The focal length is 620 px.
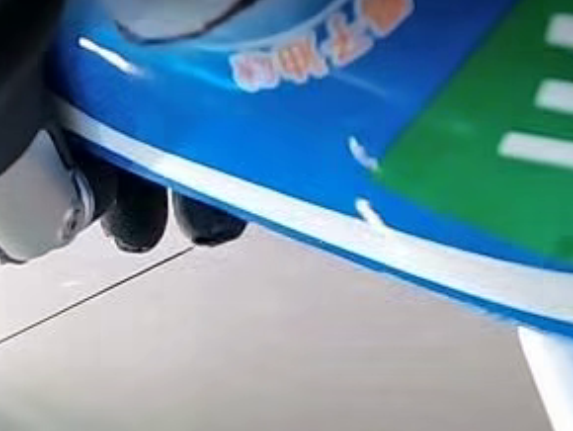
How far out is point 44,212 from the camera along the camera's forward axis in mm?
96

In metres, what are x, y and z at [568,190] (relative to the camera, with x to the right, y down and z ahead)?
(0.034, -0.003, 0.086)

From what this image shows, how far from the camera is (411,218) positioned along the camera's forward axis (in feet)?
0.29

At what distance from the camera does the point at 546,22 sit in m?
0.09

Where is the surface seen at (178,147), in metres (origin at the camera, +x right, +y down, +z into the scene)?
(-0.016, -0.010, 0.090)

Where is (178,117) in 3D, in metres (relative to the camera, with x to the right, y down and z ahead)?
(-0.016, -0.014, 0.088)

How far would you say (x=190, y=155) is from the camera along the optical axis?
0.296 ft

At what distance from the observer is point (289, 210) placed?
0.09 metres

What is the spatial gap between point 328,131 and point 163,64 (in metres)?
0.02

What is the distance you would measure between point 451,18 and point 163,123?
41mm

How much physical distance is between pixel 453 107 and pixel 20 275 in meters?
0.94

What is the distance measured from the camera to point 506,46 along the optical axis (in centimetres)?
8.7

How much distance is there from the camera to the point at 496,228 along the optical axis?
0.09 m

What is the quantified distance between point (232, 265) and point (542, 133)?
2.727ft

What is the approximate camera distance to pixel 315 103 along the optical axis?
8.5cm

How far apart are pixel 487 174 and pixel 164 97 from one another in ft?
0.14

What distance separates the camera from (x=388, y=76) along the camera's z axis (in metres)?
0.08
